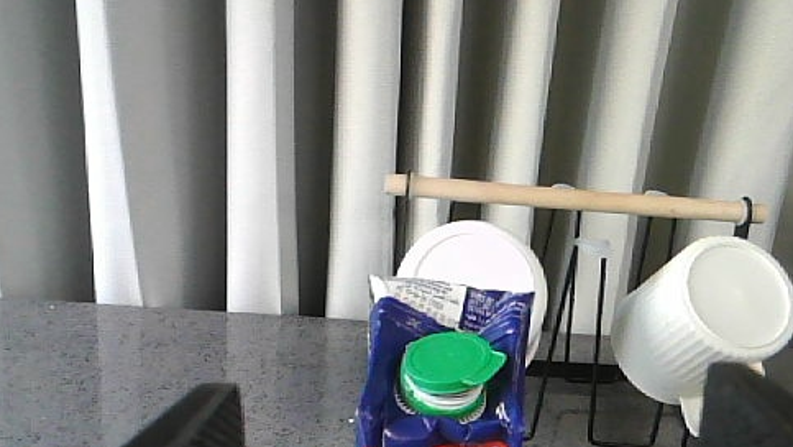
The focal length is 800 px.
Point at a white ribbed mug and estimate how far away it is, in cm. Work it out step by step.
Location: (718, 303)
Endpoints: (617, 363), (784, 270)
Apparent size = √((784 - 617)² + (363 - 270)²) = 191 px
Actual size ≈ 11.7 cm
Distance from the camera = focal length · actual size / apparent size = 800 · 11.7 / 191 = 49.0 cm
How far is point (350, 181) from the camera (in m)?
0.65
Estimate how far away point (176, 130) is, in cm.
64.1
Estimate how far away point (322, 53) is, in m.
0.64
